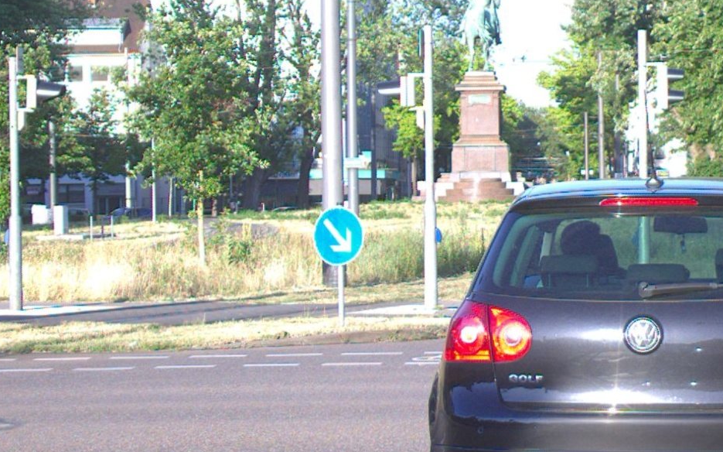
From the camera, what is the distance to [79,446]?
1507 centimetres

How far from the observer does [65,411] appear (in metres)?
17.4

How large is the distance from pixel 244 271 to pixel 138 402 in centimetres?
2337

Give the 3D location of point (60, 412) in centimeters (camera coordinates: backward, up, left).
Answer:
(-1736, -120, 196)

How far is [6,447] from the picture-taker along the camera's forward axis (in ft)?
49.4

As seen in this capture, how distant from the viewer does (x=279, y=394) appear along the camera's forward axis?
728 inches

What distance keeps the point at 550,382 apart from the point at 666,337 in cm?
44

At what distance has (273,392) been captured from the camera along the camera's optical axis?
18.7 meters

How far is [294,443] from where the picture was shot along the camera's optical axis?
1496 cm

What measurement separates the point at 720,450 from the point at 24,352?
16476mm

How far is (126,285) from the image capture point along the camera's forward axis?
122ft

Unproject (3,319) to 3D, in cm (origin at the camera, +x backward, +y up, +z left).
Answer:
(-3011, -105, 404)

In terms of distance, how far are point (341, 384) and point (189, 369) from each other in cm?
261

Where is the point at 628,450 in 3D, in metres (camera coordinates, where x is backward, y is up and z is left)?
(-9.30, -0.78, -0.94)

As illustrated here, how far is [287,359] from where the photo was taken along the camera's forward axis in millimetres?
23017

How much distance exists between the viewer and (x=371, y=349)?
79.4 ft
